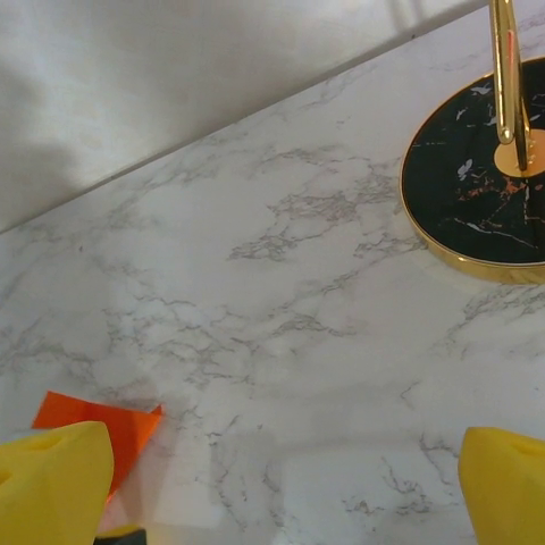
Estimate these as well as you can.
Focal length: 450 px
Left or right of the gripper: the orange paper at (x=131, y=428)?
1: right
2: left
2
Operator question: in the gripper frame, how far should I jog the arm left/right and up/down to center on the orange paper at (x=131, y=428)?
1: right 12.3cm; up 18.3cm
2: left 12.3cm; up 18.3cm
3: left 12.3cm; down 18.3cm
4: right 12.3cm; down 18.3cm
3
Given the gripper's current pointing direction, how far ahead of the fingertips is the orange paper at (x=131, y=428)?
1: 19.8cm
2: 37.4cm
1
